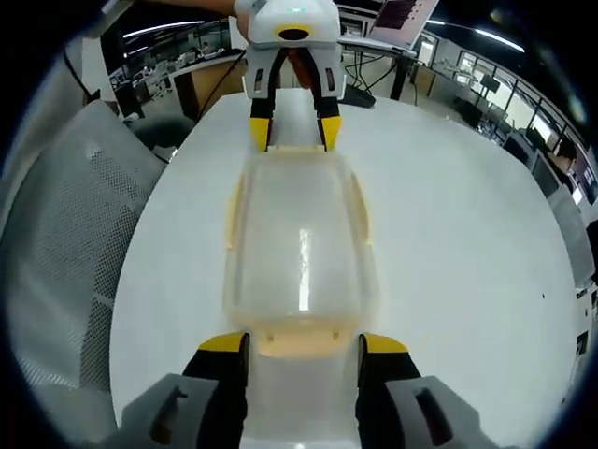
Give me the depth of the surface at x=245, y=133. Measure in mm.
247 mm
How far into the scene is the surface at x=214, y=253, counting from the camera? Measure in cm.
15.5 cm
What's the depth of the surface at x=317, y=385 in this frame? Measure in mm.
107 mm
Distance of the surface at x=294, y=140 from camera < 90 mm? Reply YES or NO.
NO
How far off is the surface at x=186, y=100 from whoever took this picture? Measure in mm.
1252 mm
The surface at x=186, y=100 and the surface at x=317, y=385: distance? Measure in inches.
82.2 in
